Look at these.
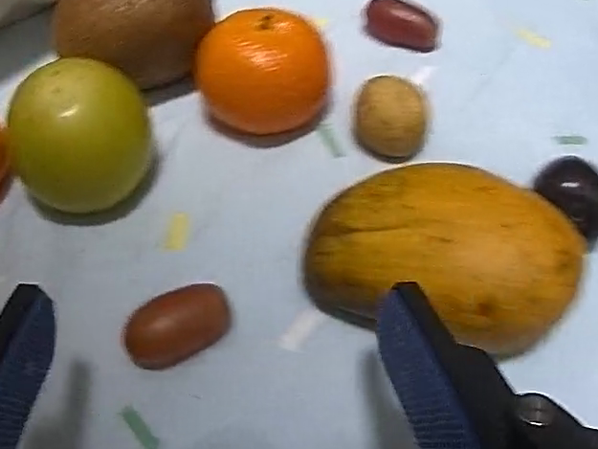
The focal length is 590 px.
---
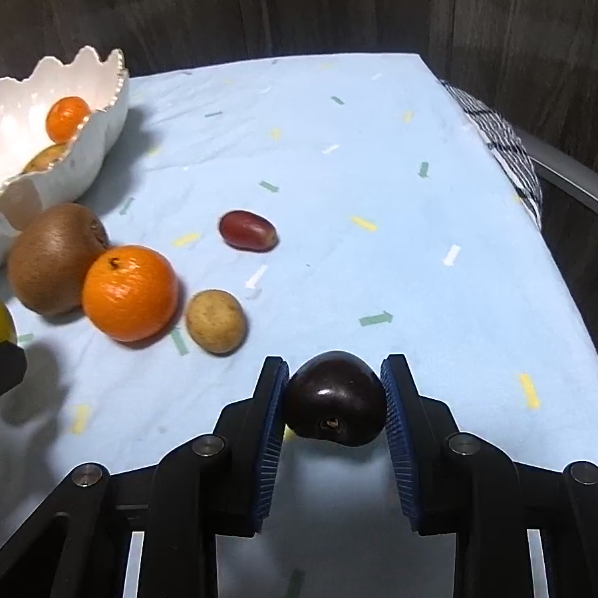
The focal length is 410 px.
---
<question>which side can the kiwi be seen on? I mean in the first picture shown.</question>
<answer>left</answer>
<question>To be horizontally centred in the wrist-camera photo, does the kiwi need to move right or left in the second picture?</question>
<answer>right</answer>
